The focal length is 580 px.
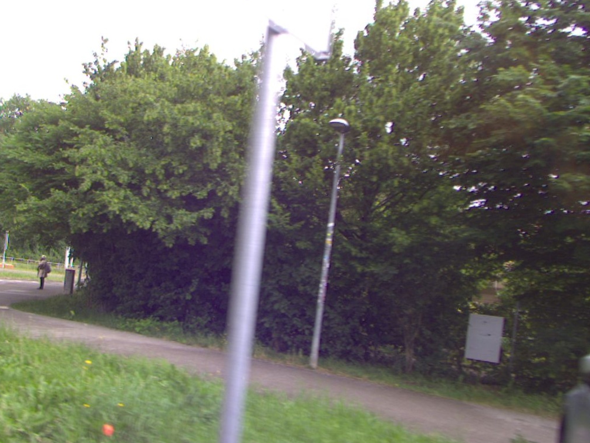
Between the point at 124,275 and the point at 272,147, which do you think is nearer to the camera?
the point at 272,147

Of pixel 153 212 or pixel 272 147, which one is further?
pixel 153 212

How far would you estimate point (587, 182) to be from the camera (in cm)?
796

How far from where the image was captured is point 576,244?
10797mm

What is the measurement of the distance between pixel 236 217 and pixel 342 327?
293cm

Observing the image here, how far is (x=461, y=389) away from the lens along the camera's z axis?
1000 centimetres

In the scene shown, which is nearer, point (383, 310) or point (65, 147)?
point (383, 310)

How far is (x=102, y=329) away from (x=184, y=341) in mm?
1831

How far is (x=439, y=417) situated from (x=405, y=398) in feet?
3.30

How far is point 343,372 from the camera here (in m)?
9.66

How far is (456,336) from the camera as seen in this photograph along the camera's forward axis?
11194 millimetres

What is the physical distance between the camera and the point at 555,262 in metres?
10.6

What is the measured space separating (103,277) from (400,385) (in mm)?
8776

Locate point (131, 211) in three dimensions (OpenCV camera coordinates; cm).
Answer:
(-313, -21, 1086)

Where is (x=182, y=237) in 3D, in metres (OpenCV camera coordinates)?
(-2.23, 0.31, 11.36)

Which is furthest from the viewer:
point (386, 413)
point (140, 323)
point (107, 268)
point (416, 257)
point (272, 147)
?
point (107, 268)

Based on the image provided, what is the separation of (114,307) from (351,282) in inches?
270

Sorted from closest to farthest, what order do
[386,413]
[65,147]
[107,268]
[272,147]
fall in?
[272,147], [386,413], [65,147], [107,268]

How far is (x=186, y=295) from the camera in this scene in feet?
40.2

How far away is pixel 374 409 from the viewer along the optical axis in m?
7.05

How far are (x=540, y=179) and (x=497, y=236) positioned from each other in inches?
42.4

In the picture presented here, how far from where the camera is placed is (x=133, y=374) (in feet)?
20.6

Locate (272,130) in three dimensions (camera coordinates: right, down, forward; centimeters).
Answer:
(-9, -32, 217)
